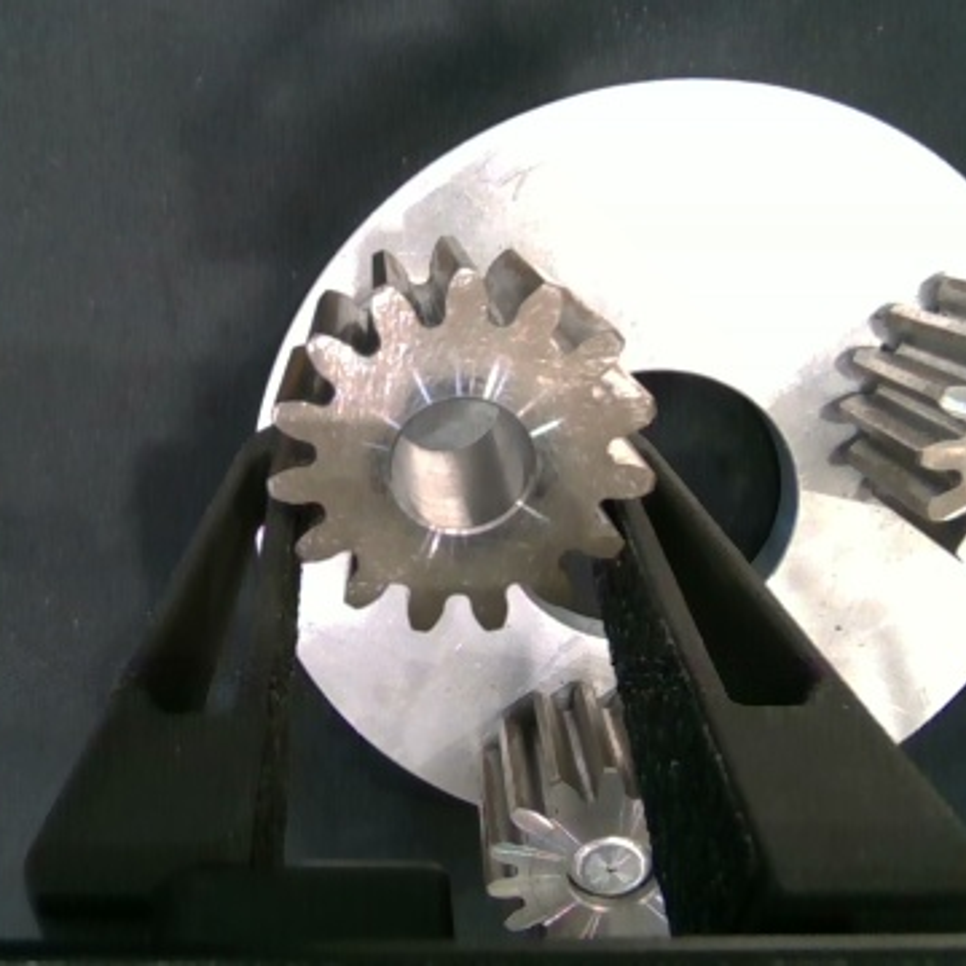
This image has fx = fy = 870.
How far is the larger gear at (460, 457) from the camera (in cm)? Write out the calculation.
Real size: about 3.8 cm
Edges: (408, 586), (536, 271)
Size in the image = sqrt((536 - 408)^2 + (586 - 271)^2) = 340 px
Distance = focal length * real size / size in the image = 870 * 3.8 / 340 = 9.7 cm
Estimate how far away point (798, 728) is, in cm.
7.3
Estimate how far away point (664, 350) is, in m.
0.14
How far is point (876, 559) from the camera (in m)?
0.15
